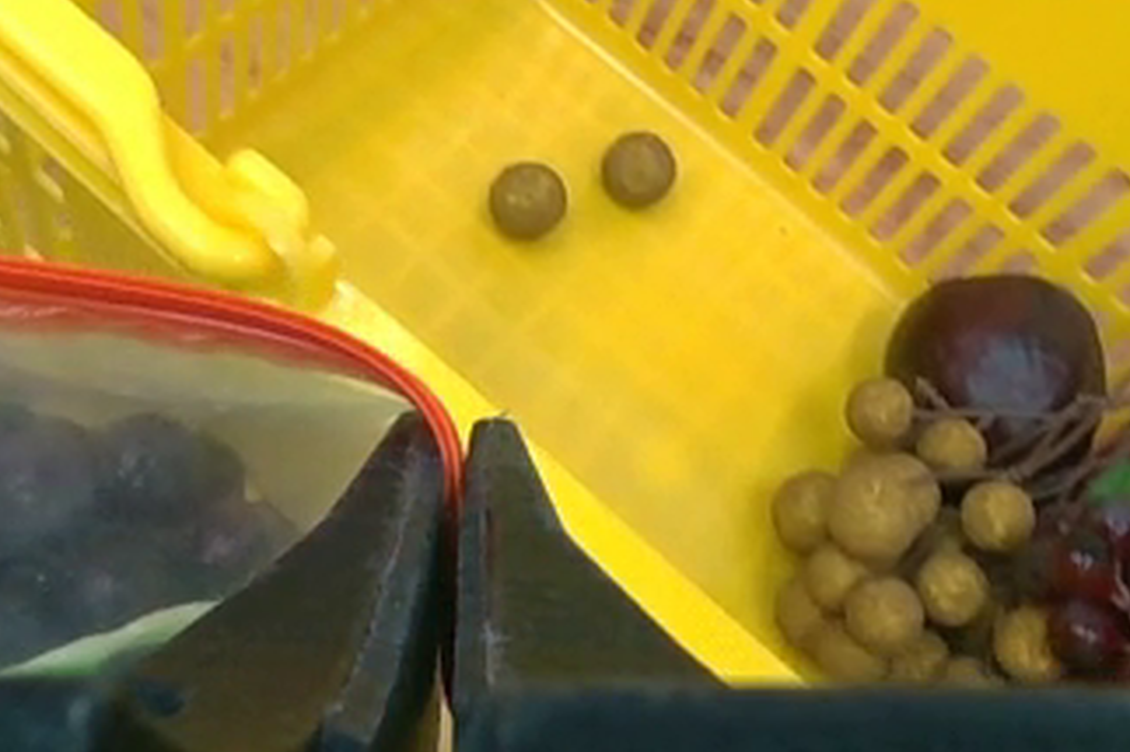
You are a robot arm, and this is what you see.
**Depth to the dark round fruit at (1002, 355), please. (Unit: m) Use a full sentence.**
The dark round fruit at (1002, 355) is at a depth of 0.449 m.

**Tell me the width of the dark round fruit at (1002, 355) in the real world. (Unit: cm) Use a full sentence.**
A gripper closing on the dark round fruit at (1002, 355) needs an opening of about 6.6 cm.

